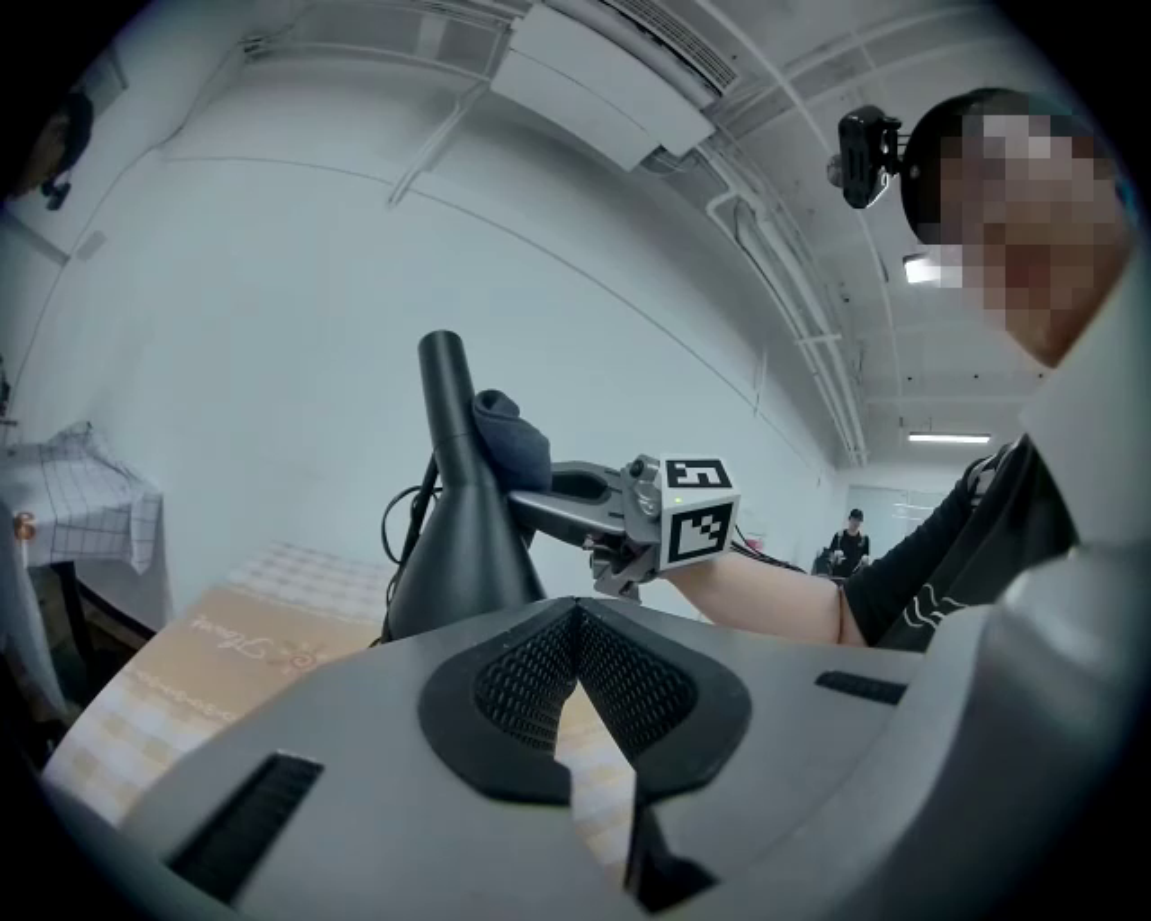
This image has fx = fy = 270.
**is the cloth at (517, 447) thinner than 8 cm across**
Yes.

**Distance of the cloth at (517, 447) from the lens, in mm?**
203 mm.

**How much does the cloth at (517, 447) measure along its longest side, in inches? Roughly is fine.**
3 in.

